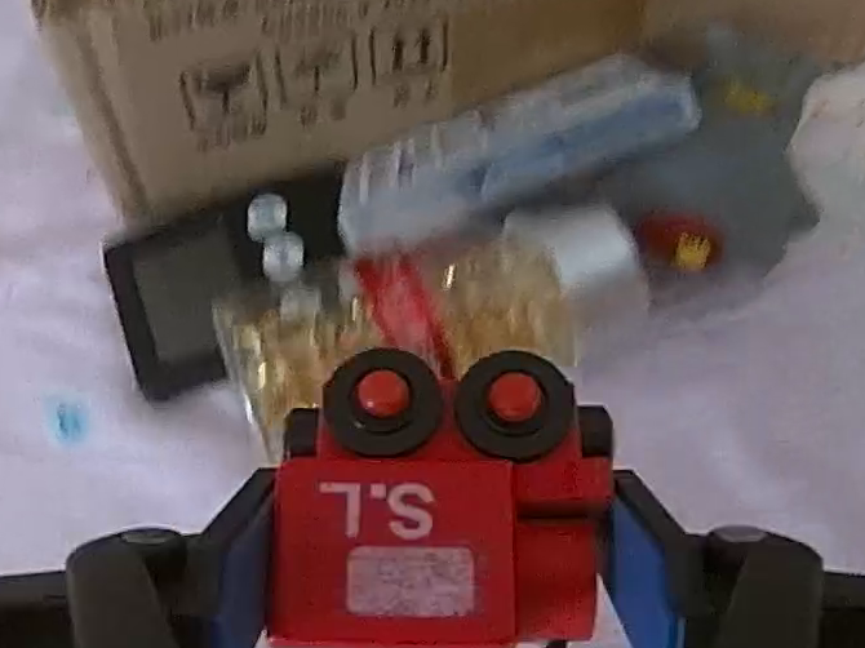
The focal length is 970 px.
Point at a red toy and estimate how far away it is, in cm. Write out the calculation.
Pixel: (433, 511)
Edges: (274, 504), (597, 523)
Span in pixels = √((597 - 274)² + (523 - 504)²) = 324 px
Physical span ≈ 4.6 cm
Depth = focal length × physical span / span in pixels = 970 × 4.6 / 324 = 13.8 cm
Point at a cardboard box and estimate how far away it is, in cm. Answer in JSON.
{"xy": [247, 16], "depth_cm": 21.5}
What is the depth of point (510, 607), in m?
0.123
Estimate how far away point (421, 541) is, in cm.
12.8
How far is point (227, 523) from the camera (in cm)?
11.9
